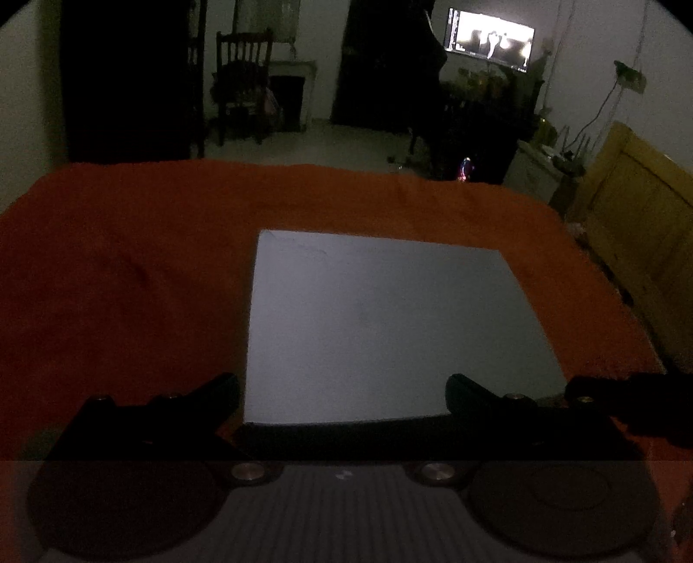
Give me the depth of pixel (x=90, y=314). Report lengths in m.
The depth is 0.417 m.

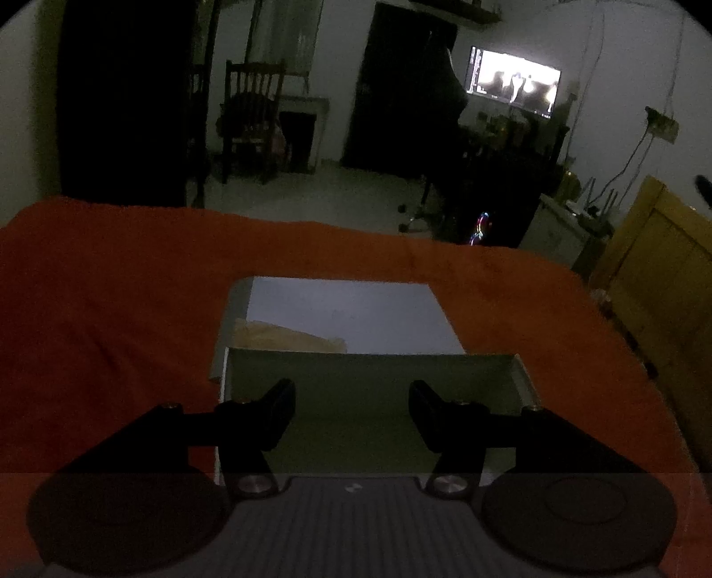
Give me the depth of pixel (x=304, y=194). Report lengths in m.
The depth is 2.351 m.

